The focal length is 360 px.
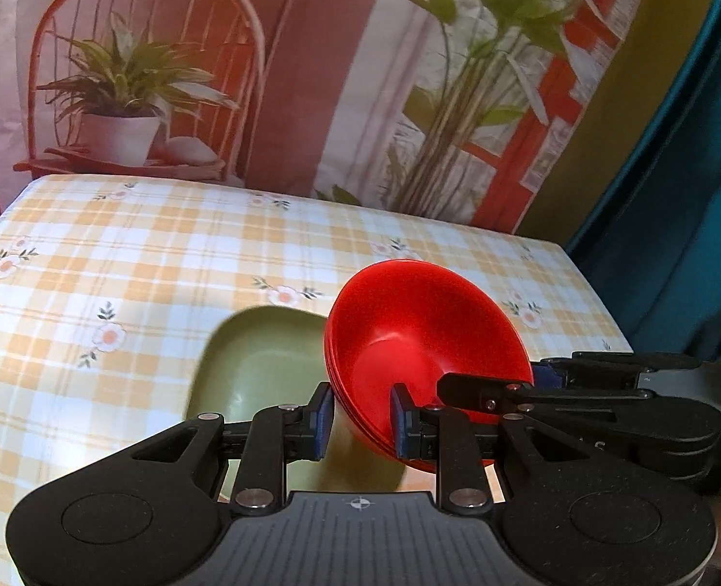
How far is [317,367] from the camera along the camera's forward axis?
29.0cm

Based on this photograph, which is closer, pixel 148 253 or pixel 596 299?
pixel 148 253

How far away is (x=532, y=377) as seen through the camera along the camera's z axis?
180 millimetres

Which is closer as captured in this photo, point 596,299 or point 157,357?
point 157,357

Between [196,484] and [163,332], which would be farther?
[163,332]

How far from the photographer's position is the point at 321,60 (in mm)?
423

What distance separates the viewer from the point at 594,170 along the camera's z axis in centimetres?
64.9

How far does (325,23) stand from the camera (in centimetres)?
38.1

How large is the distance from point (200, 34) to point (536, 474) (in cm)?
55.0

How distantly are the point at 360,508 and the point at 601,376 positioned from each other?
0.172 meters

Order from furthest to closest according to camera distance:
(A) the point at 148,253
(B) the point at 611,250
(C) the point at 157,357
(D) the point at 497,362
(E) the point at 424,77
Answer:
(B) the point at 611,250 → (E) the point at 424,77 → (A) the point at 148,253 → (C) the point at 157,357 → (D) the point at 497,362

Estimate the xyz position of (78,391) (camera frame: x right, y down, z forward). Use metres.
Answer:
(-0.220, 0.074, 0.211)

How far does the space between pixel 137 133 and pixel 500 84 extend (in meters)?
0.561

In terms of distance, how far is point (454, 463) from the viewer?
0.071 metres

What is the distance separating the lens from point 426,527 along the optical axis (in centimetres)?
5.1

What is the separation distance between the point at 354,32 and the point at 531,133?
0.333 m

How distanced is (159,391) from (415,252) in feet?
1.149

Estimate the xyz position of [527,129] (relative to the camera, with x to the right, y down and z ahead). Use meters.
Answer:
(0.280, -0.276, 0.519)

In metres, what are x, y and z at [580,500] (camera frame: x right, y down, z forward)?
(0.041, 0.039, 0.050)

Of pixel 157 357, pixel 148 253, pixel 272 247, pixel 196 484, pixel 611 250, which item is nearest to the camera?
pixel 196 484

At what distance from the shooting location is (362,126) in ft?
1.667

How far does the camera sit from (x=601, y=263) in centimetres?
62.4

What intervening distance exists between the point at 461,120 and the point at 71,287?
1.840 ft
